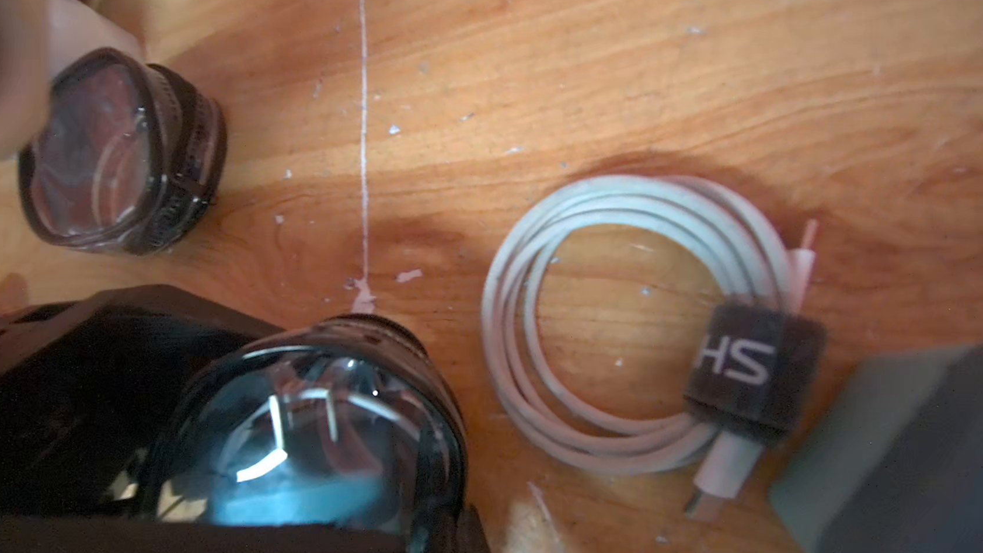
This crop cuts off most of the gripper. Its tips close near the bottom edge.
I need to center on the grey-teal adapter at column 909, row 479. Shift left or right?
Right.
Relative to the claw's center line in the wrist camera, how far up or down is the grey-teal adapter at column 909, row 479?
Up 0.044 meters.
